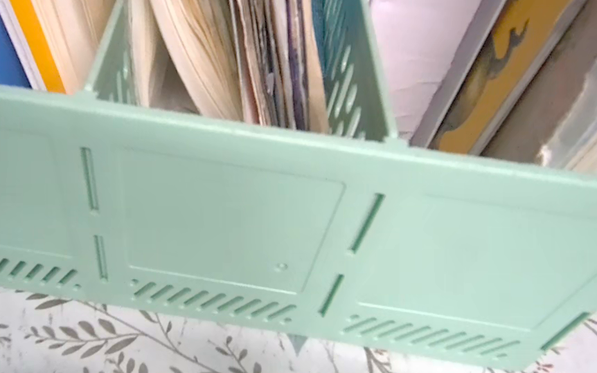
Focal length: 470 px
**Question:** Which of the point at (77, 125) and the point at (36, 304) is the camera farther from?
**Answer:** The point at (36, 304).

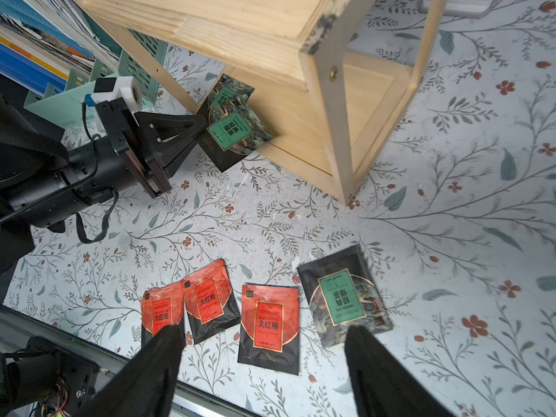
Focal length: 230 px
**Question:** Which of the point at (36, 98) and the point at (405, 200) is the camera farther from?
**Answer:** The point at (36, 98).

